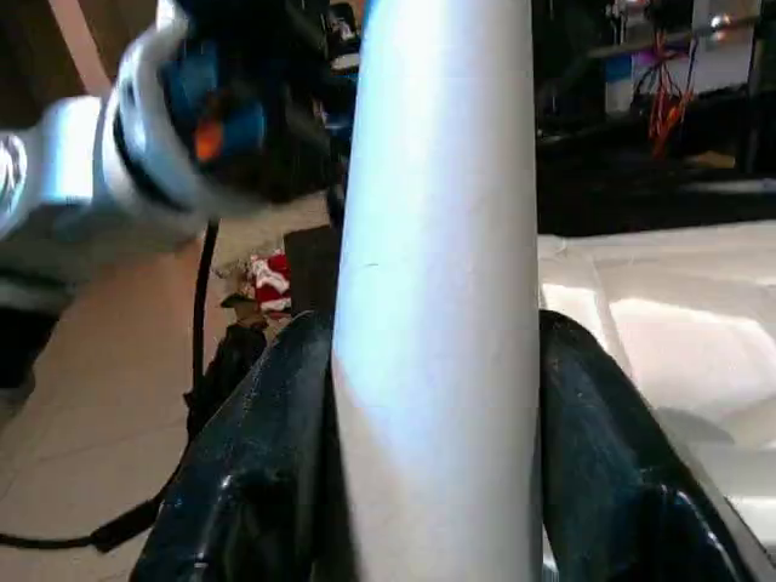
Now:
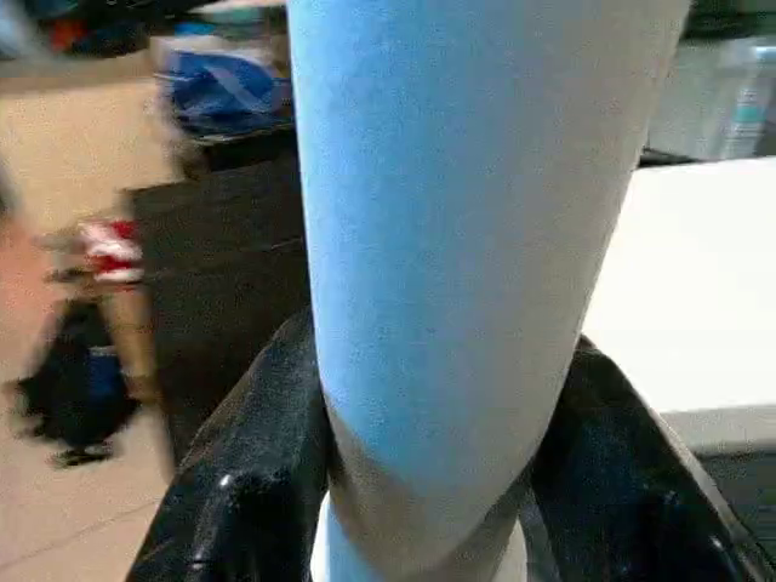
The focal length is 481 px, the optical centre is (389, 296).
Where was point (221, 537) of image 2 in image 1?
on the gripper
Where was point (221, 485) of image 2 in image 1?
on the gripper
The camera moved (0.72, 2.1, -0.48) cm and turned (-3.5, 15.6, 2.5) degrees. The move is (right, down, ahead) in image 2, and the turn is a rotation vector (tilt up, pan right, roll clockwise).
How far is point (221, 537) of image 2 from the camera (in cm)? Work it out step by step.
In image 1: it moves with the camera, so can't triangulate
Depth by eye: about 5.3 cm
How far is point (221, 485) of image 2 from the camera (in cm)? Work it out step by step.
In image 1: it moves with the camera, so can't triangulate
Depth by eye: about 5.7 cm
